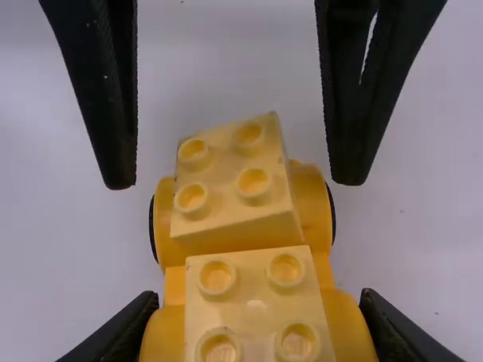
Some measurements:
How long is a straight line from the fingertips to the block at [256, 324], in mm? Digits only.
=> 29
